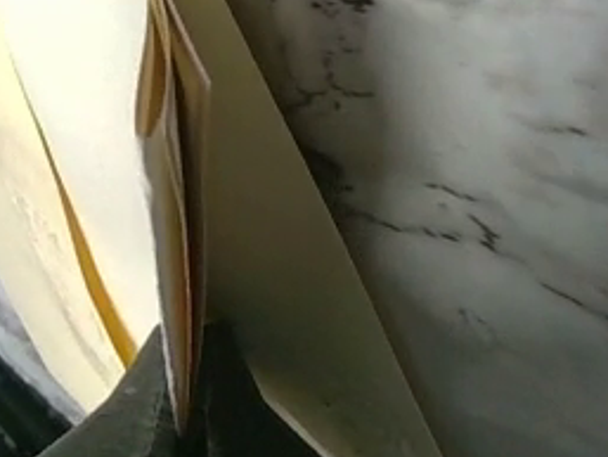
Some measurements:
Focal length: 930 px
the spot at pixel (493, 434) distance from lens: 4 inches
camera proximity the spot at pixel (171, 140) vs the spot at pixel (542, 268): The spot at pixel (542, 268)
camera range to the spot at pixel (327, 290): 4 inches
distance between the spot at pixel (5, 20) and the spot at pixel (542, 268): 3 inches
